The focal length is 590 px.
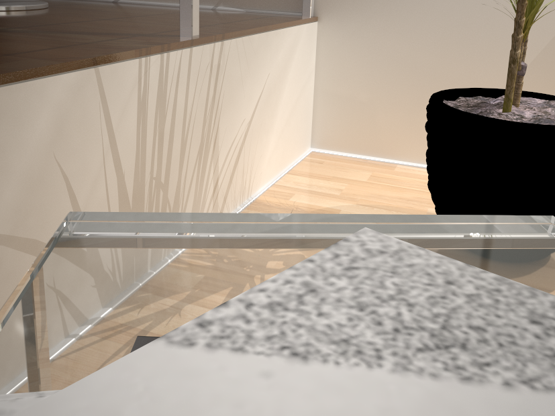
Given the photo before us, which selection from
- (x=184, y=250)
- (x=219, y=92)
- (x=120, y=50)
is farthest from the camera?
(x=219, y=92)

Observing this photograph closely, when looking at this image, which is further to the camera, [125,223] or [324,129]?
[324,129]

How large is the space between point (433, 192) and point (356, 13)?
774mm

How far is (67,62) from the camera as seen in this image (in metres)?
0.82

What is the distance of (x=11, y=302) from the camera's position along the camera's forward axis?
13.7 inches

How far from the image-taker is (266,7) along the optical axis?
6.16 feet

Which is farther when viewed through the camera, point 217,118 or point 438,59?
point 438,59

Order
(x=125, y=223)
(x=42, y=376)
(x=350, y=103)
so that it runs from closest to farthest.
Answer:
(x=42, y=376) < (x=125, y=223) < (x=350, y=103)

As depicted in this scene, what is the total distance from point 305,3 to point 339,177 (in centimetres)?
56

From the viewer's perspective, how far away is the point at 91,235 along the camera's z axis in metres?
0.43

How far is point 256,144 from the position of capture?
1.53 m

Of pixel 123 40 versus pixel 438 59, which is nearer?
pixel 123 40

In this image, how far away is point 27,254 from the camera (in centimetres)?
83

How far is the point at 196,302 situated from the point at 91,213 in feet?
0.51

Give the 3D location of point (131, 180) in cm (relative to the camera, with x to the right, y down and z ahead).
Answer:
(-25, -5, 103)

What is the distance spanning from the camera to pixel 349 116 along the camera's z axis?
75.0 inches

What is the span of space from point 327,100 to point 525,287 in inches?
69.7

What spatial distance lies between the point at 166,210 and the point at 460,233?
0.79 meters

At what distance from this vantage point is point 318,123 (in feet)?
6.41

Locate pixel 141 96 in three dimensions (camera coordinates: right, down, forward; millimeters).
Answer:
(-235, -192, 1001)

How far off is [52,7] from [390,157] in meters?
1.15

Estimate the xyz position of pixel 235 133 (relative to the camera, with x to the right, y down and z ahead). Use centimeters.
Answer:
(-10, -18, 139)

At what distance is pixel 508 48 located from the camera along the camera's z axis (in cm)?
166
